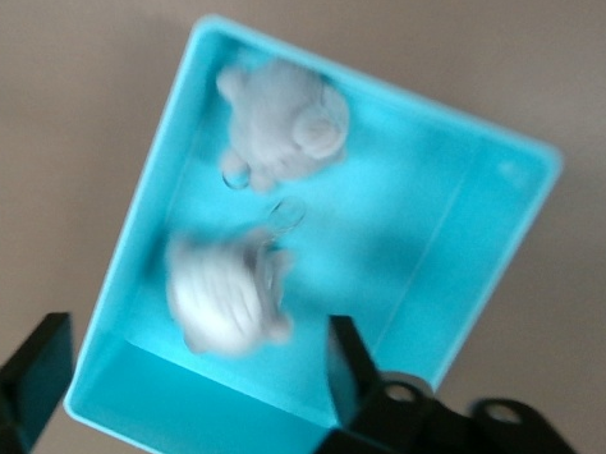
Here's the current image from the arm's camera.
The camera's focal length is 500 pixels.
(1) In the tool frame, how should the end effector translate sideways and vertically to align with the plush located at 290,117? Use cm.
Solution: right 5.2 cm / up 7.7 cm
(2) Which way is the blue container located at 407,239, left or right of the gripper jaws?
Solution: right
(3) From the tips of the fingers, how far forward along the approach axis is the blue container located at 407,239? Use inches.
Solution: ~9.9 in
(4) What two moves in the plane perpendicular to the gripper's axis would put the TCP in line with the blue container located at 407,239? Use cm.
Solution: right 15.9 cm / down 2.6 cm
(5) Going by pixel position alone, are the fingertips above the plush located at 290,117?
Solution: no
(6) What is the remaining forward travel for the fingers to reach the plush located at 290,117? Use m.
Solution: ~0.188 m
